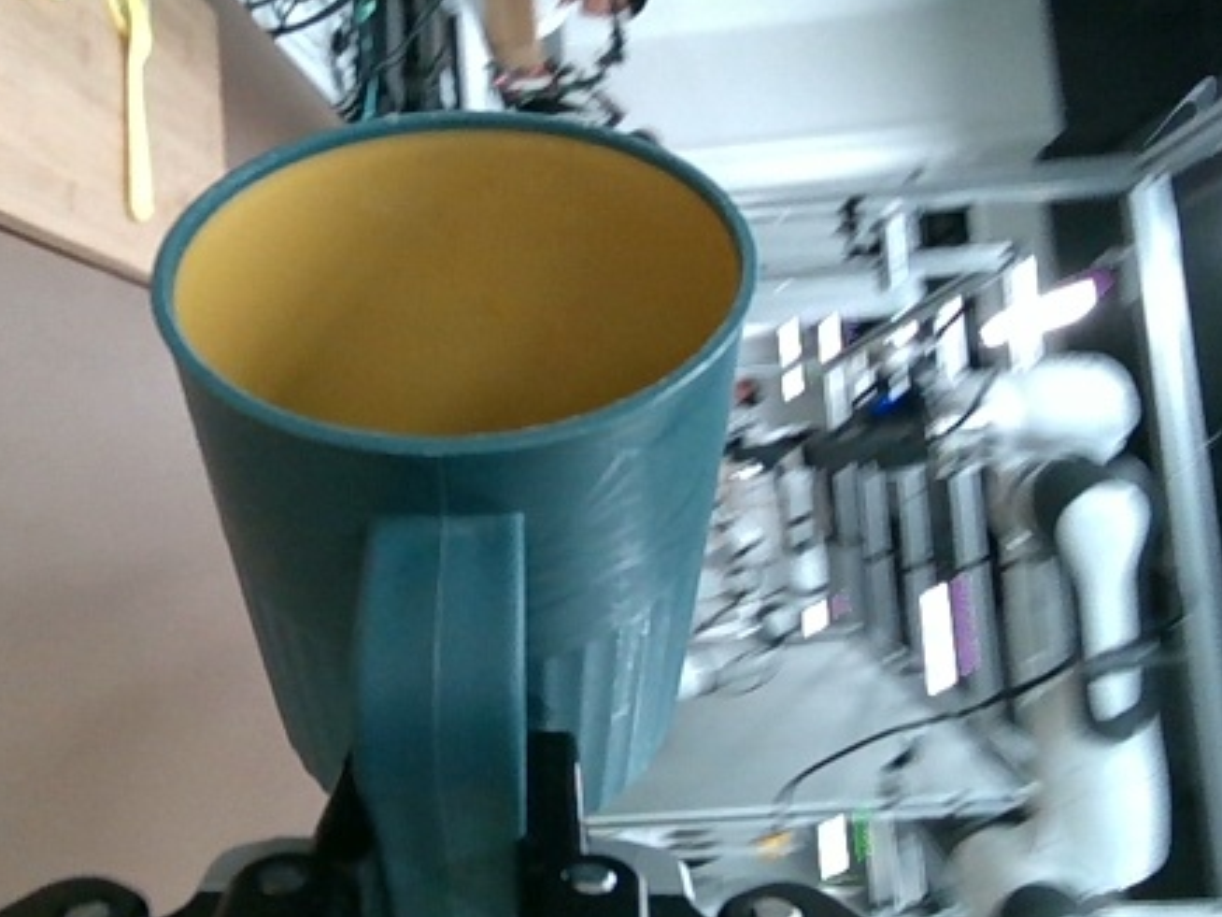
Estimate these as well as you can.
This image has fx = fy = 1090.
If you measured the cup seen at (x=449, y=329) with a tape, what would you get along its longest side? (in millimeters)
I'd guess 102 mm.
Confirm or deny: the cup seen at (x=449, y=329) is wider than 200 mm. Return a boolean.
False
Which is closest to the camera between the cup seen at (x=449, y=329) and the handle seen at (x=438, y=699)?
That would be the handle.
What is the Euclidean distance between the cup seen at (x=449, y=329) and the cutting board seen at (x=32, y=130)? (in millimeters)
About 490 mm.
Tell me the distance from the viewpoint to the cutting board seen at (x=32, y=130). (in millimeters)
Close to 578 mm.
